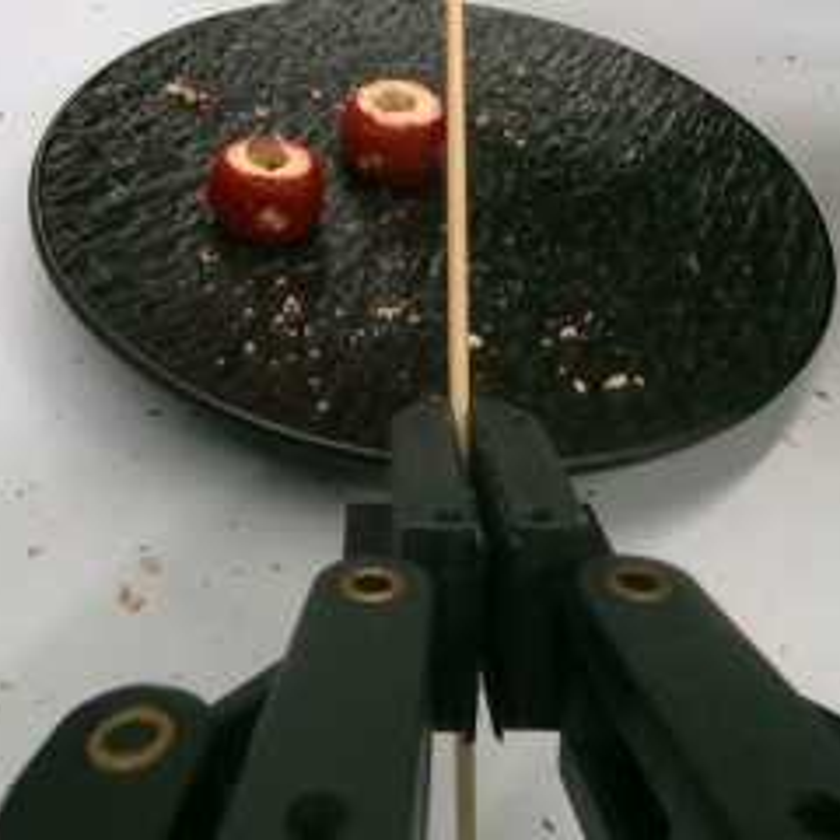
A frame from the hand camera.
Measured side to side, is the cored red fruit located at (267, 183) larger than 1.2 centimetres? Yep.
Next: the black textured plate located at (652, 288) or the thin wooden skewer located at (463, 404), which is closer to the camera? The thin wooden skewer.
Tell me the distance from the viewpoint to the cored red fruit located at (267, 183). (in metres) Approximately 0.185 metres.
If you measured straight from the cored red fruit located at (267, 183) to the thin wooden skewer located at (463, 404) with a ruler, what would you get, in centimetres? Approximately 10.7 centimetres.
